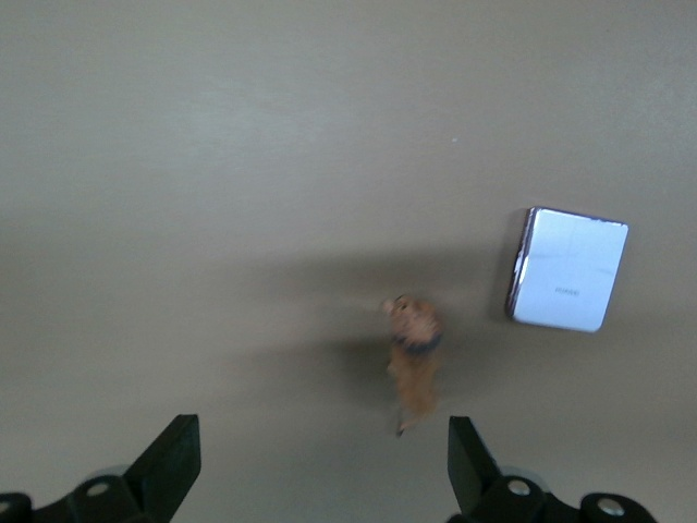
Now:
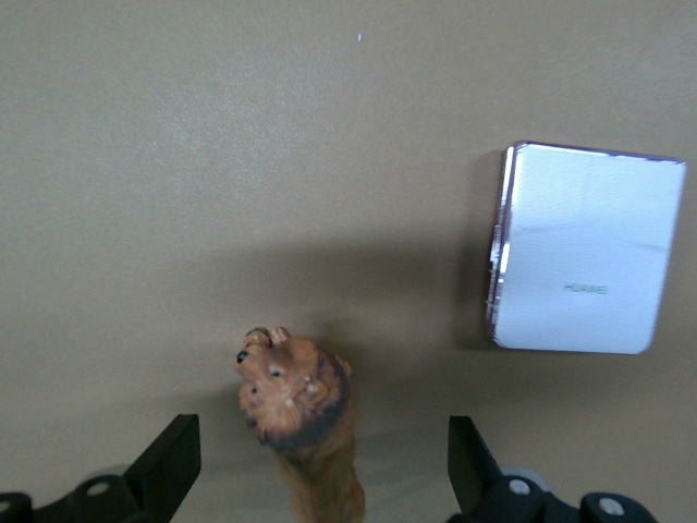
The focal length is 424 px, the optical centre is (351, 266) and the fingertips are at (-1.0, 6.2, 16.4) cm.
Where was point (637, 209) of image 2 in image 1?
[600, 249]
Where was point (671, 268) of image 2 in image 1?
[617, 284]
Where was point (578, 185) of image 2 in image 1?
[568, 234]
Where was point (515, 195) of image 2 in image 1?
[532, 236]
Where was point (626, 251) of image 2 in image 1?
[592, 272]
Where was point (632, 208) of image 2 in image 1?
[597, 248]
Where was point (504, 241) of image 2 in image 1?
[524, 260]
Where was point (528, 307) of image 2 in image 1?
[534, 300]
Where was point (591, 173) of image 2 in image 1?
[576, 228]
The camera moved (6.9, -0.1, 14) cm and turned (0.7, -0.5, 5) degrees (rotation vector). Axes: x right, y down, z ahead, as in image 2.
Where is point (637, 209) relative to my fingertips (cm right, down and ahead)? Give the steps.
In image 1: (600, 249)
Lens distortion: small, but the parallax is too slight for a reliable depth
Estimated depth ≈ 18.1 cm
Right of the camera ≈ 12.4 cm
Down from the camera ≈ -2.4 cm
Offset = (right, down, depth) - fingertips = (12.4, -2.4, 18.1) - (-1.0, 6.2, 16.4) = (13.4, -8.6, 1.7) cm
Between the fingers? no
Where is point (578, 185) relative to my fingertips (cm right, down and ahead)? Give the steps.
In image 1: (568, 234)
Lens distortion: small
With the camera's turn undone = (568, 234) rotated by (-0.7, 0.5, -5) degrees = (569, 220)
Shift in y = 220 - 185 = 35 px
Pixels from centre = 220 - 266 = -46 px
Depth = (focal length × move down - pixels from centre × move ahead) / shift = (424 × (-0.1) - (-46) × 14) / 35 = (-42.4 - (-644)) / 35 = 601.6 / 35 = 17.2 cm
Right of the camera = (x - centre x) × depth / focal length = (578 - 351) × 17.2 / 424 = 9.2 cm
Down from the camera = (y - centre y) × depth / focal length = (185 - 266) × 17.2 / 424 = -3.3 cm
Offset = (right, down, depth) - fingertips = (9.2, -3.3, 17.2) - (-1.0, 6.2, 16.4) = (10.2, -9.5, 0.8) cm
Between the fingers? no
